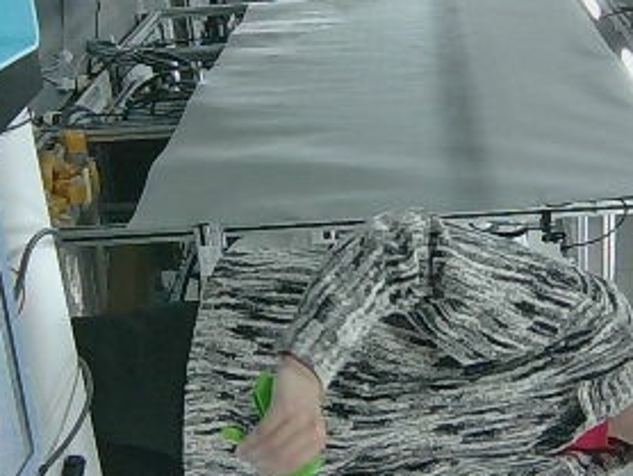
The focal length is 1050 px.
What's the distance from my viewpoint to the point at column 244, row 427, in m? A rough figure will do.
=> 1.63 metres.
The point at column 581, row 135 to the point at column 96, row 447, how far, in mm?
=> They're about 1745 millimetres apart.
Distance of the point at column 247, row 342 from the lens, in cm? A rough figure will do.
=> Close to 164 centimetres.
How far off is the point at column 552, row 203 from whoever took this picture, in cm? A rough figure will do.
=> I'd say 250 centimetres.
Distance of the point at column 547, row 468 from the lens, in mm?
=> 1651 millimetres from the camera.
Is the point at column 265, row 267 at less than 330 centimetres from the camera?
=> yes
